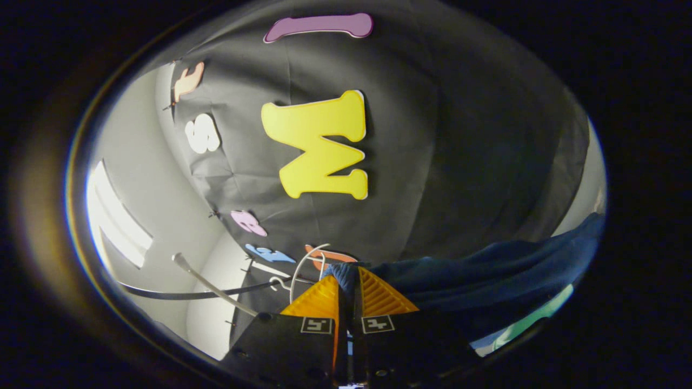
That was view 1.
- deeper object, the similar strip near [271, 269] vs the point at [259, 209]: similar strip near [271, 269]
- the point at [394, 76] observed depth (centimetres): 28.0
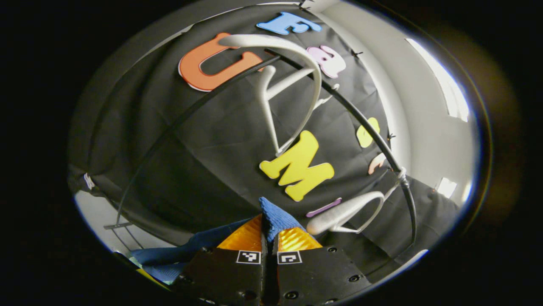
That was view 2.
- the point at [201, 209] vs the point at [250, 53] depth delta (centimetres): 16.9
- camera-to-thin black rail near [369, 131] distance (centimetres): 19.3
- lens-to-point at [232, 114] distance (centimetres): 43.8
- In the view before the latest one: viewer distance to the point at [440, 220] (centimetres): 50.6
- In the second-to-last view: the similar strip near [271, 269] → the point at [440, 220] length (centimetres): 126.1
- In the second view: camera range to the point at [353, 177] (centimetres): 72.6
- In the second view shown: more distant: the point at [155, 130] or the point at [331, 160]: point at [331, 160]
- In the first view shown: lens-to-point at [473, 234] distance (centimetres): 50.7
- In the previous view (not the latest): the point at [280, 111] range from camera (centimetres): 38.7
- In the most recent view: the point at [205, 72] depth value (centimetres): 36.3
